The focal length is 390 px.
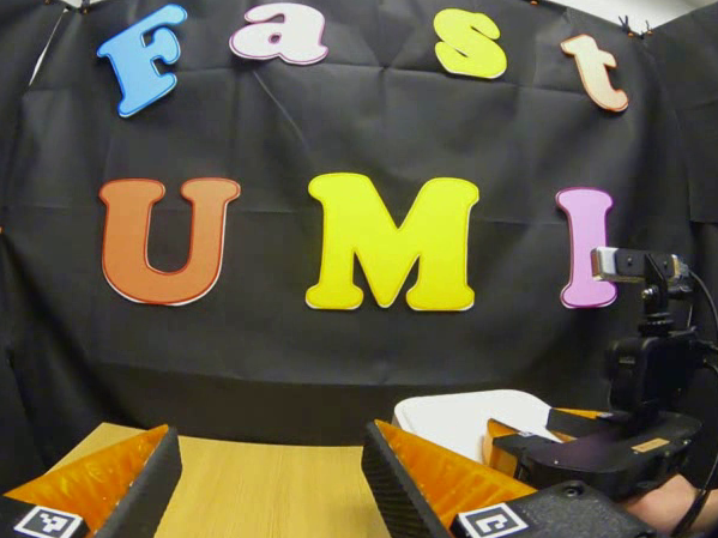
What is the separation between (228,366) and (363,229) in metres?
0.412

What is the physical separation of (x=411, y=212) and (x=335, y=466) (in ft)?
1.897

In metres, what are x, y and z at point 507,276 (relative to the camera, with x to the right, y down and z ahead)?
(0.317, 0.017, 0.763)

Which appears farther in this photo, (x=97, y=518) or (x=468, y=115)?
(x=468, y=115)

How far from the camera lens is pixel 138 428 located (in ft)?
2.230

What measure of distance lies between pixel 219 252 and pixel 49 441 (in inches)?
27.36

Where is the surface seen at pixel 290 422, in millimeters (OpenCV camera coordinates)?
(-131, 367, 729)

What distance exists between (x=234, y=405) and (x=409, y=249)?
1.665 feet

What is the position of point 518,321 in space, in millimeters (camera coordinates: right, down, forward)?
(347, 125, 763)

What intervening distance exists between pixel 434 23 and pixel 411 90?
0.885ft

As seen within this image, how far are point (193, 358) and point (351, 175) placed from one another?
53.0 cm

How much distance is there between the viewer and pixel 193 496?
46.5 cm

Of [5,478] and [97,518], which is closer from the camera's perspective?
[97,518]

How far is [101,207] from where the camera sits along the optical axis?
2.193 feet

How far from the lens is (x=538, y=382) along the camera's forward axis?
787mm

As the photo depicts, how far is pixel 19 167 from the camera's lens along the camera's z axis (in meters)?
0.566

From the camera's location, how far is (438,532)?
0.231 feet

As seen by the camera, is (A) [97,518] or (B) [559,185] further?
(B) [559,185]

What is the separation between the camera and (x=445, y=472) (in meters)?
0.105

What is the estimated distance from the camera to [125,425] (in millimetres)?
674

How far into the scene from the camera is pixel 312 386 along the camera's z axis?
727 mm
